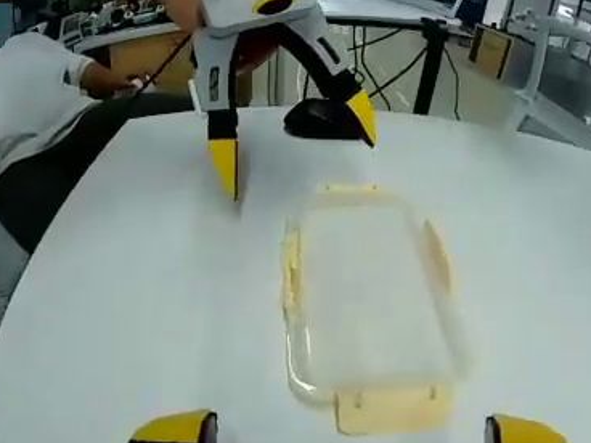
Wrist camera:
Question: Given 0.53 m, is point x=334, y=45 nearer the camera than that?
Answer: yes

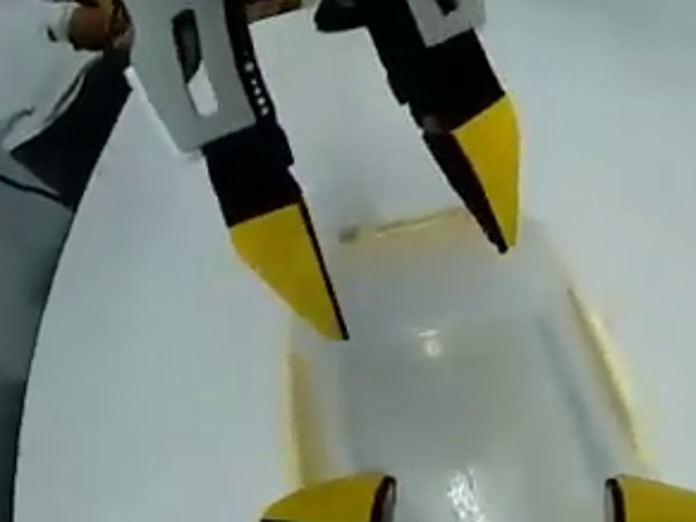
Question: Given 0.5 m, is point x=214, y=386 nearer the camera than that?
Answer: yes

